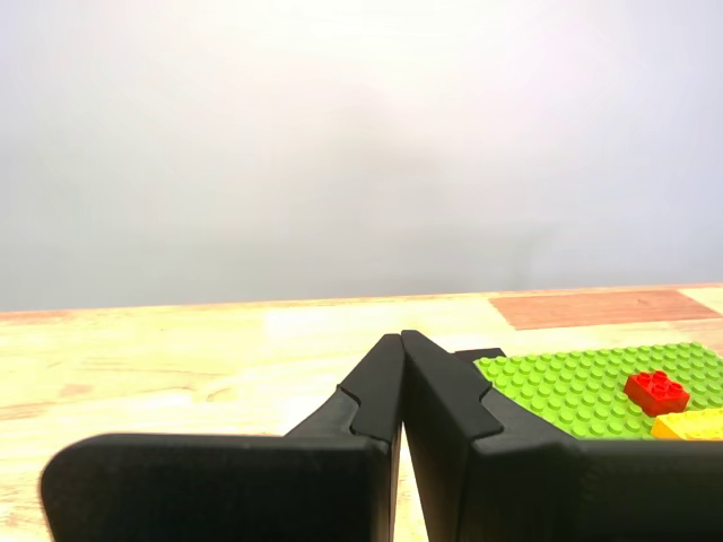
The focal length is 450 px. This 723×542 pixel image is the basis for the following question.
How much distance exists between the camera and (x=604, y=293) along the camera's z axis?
22.88 inches

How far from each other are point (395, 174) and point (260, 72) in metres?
0.358

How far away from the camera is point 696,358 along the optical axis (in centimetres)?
44.1

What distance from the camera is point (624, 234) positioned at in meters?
1.188

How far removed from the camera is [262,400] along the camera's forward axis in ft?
1.160

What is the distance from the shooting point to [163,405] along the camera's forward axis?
0.342 m

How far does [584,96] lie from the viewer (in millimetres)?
1021

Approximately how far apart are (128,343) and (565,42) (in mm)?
1036

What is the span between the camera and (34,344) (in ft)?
1.348

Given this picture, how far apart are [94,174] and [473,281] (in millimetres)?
911

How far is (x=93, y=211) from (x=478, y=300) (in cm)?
82.1

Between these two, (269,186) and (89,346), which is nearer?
(89,346)

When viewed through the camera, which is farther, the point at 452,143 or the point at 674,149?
the point at 674,149

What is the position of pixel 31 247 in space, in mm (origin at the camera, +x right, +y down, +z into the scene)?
(-697, -48, 937)

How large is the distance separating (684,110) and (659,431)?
1.072m

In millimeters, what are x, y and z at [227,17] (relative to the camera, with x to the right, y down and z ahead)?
(-248, -479, 834)

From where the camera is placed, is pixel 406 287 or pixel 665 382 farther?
pixel 406 287

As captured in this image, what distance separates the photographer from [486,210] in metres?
1.092

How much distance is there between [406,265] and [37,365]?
0.836m

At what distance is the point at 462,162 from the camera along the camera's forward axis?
103.3 centimetres

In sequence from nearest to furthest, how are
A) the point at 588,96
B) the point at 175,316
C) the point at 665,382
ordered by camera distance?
the point at 665,382 → the point at 175,316 → the point at 588,96

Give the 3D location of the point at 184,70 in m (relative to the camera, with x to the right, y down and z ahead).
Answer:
(-0.337, -0.388, 0.856)

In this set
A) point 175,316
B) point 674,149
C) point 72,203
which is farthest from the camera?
point 674,149
